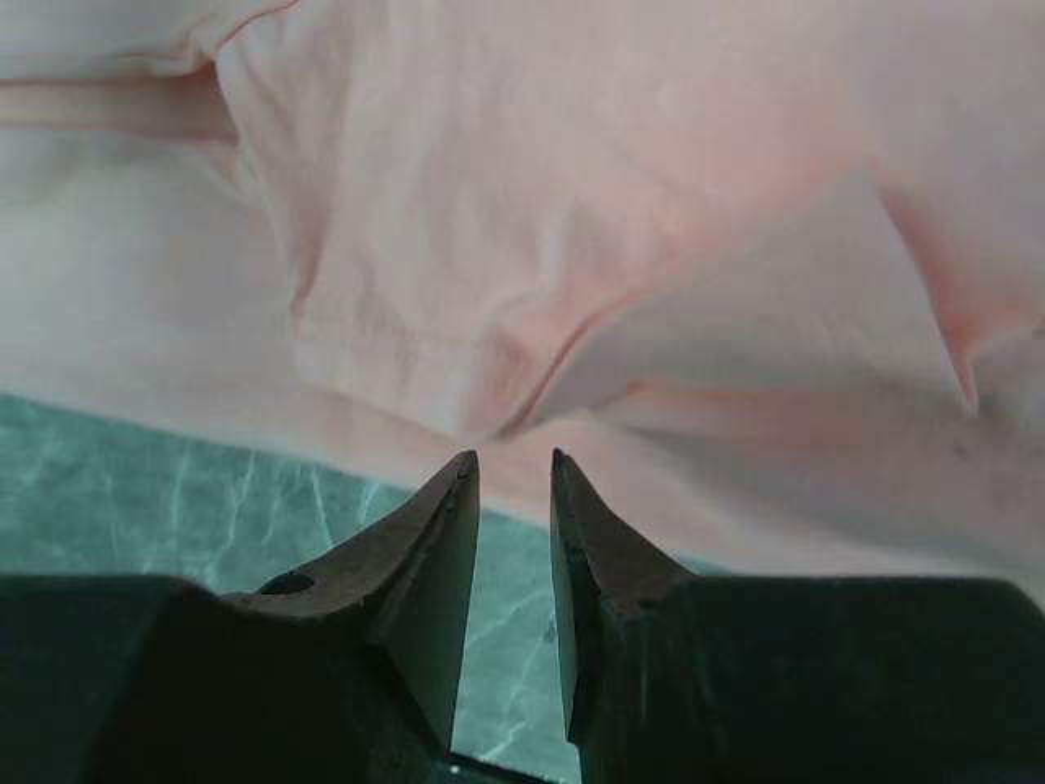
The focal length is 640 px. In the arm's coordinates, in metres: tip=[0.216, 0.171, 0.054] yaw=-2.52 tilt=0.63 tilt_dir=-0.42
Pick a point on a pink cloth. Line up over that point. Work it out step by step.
Pink cloth: pixel (712, 249)
Where the gripper would land: (568, 406)
Offset right in the image: about 0.037 m
Offset up in the image: about 0.046 m
Image right, in the arm's axes = (cos(yaw), sin(yaw)) = (cos(-2.52), sin(-2.52)) = (-0.813, -0.582)
Image up, in the arm's axes = (-sin(yaw), cos(yaw)) = (0.582, -0.813)
Move = offset right * image right + offset up * image up = 0.037 * (-0.813, -0.582) + 0.046 * (0.582, -0.813) = (-0.003, -0.059) m
Goal = tip + move = (0.216, 0.171) + (-0.003, -0.059) = (0.213, 0.112) m
Length of the move = sqrt((-0.003)^2 + (-0.059)^2) = 0.059 m
Already lined up (within 0.02 m)? 0.059 >= 0.02, so no
